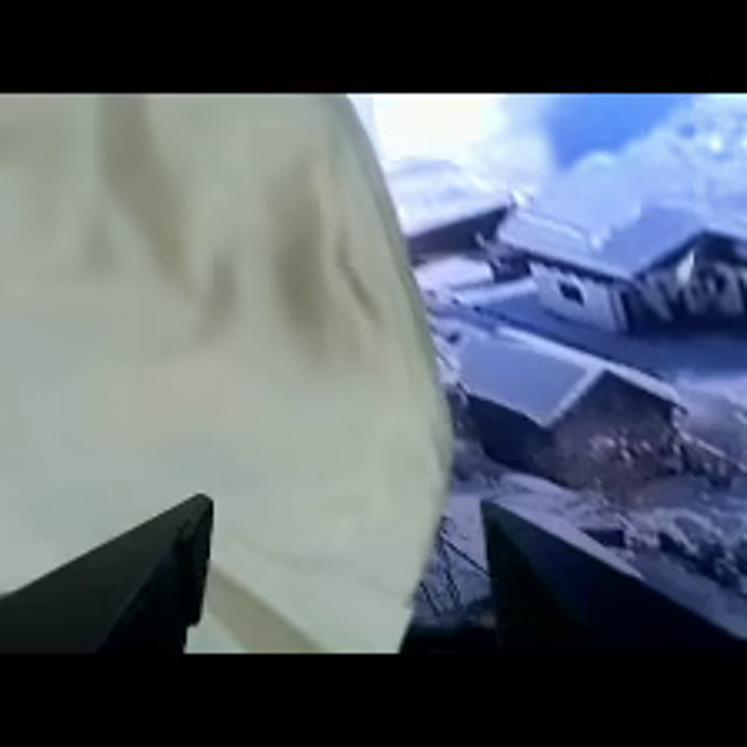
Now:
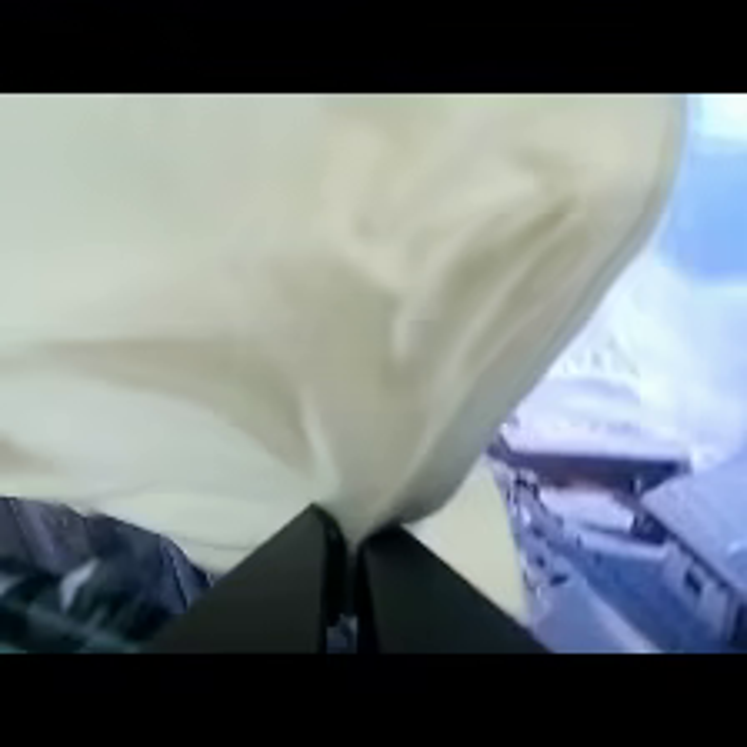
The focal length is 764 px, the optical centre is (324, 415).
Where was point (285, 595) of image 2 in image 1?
on the gripper
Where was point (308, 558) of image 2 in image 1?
on the gripper
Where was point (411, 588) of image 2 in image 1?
on the gripper
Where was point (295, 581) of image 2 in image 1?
on the gripper
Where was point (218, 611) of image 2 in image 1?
on the gripper
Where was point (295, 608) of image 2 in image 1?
on the gripper
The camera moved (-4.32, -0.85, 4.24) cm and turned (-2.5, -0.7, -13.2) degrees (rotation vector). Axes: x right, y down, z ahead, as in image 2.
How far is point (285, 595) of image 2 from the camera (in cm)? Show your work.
Same point in image 1: it moves with the camera, so can't triangulate
Estimated depth: about 11.3 cm
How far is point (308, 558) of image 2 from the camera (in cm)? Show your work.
Same point in image 1: it moves with the camera, so can't triangulate
Estimated depth: about 12.8 cm
